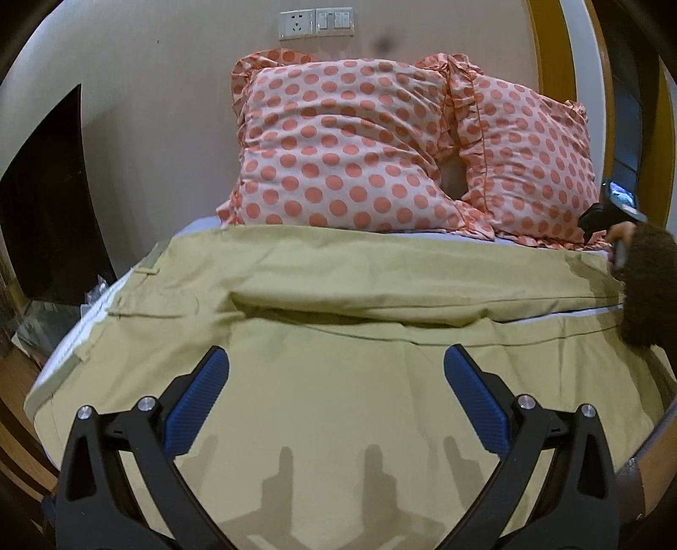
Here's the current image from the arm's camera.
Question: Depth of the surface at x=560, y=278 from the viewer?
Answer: approx. 28.7 centimeters

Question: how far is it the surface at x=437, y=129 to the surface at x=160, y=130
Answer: approx. 71.4 centimeters

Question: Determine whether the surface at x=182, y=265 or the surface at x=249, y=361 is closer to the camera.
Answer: the surface at x=249, y=361

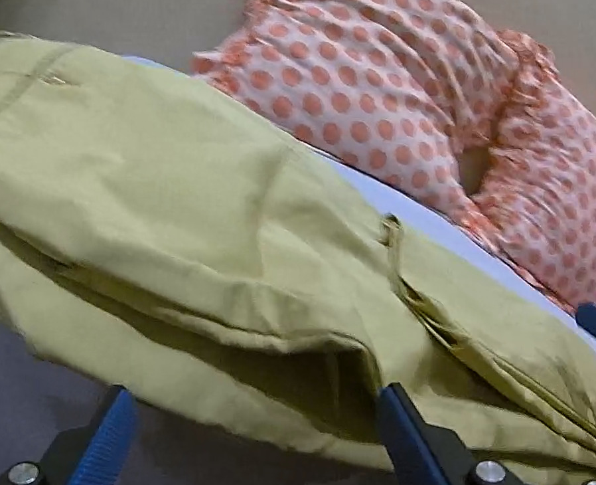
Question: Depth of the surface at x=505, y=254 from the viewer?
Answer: approx. 62.7 centimeters

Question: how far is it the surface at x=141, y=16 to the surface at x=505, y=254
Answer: approx. 76.2 centimeters

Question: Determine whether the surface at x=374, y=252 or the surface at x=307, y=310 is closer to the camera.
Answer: the surface at x=307, y=310

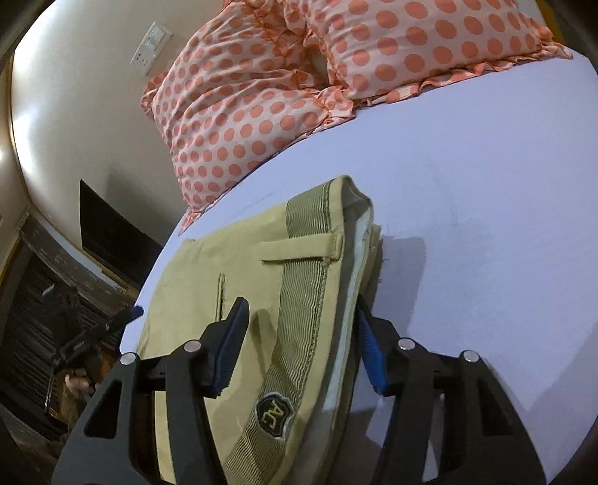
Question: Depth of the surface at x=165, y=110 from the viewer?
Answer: approx. 45.9 centimeters

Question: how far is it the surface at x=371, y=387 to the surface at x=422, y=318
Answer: approx. 4.2 centimeters

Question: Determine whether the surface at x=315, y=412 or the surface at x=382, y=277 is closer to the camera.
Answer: the surface at x=315, y=412

